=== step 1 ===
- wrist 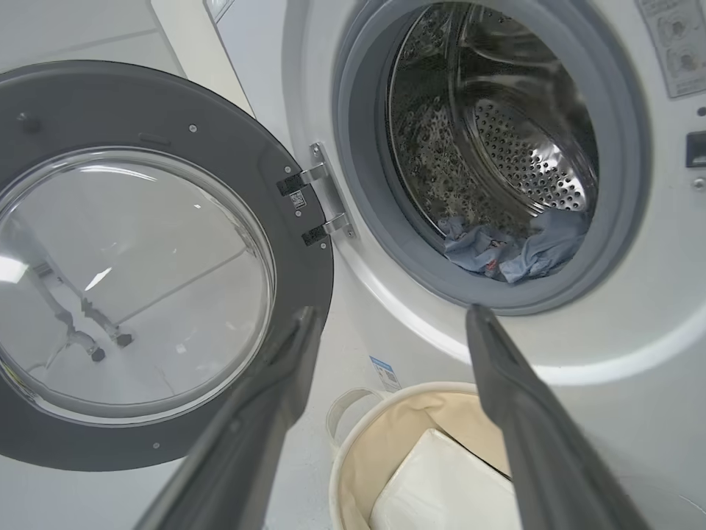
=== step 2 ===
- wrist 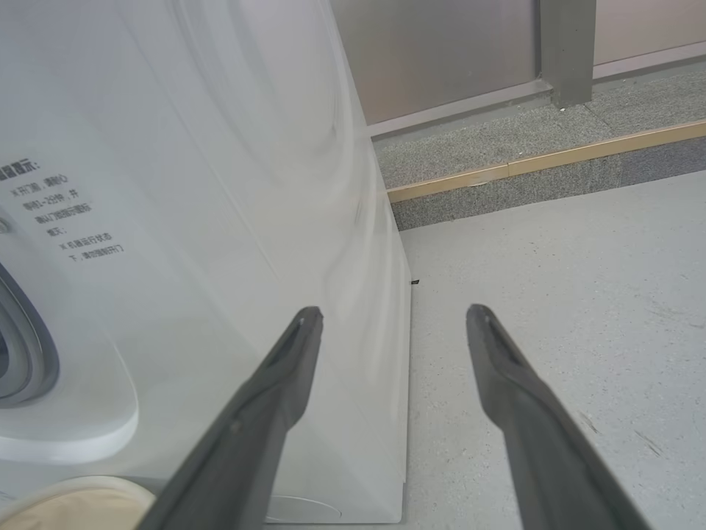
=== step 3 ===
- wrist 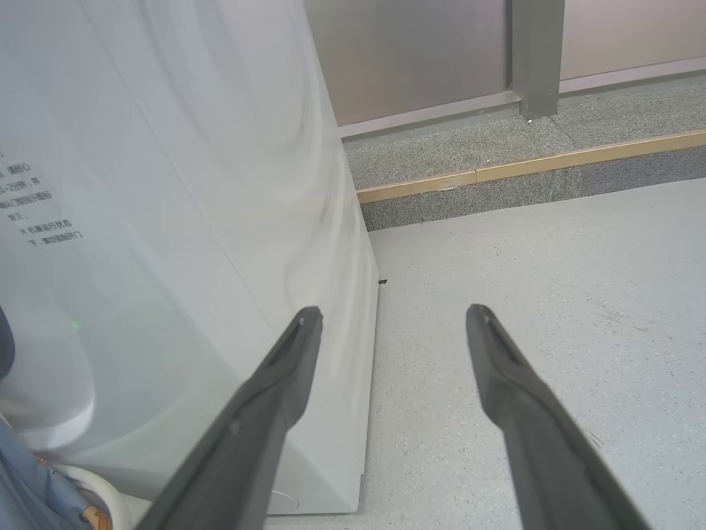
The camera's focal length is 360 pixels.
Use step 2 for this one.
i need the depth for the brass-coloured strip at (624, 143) 69.6 cm
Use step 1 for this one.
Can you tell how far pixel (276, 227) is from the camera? 47.4 cm
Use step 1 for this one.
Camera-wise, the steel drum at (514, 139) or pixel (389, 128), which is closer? pixel (389, 128)
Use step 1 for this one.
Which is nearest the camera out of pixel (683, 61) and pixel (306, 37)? pixel (683, 61)
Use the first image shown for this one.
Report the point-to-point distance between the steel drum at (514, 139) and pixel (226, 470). 67.9 cm
